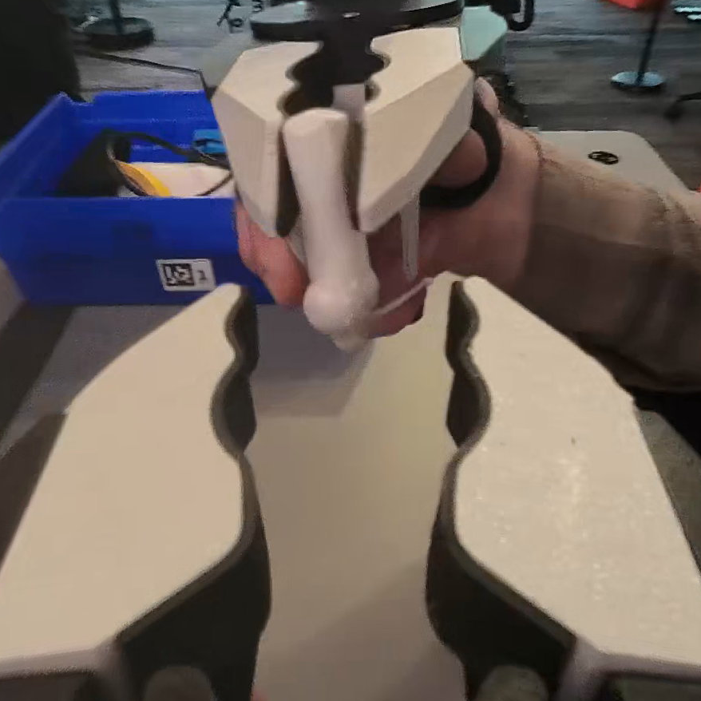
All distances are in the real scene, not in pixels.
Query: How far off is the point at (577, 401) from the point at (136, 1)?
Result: 202.1 inches
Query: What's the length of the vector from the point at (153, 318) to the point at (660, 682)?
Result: 19.1 inches
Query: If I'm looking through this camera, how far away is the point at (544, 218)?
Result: 11.5 inches
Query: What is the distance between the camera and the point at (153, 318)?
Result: 19.9 inches
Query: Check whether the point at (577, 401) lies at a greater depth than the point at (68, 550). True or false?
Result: True
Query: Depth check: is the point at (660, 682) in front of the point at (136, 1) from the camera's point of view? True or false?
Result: True
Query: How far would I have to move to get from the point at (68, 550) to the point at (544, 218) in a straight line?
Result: 10.4 inches
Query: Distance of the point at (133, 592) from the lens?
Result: 2.7 inches
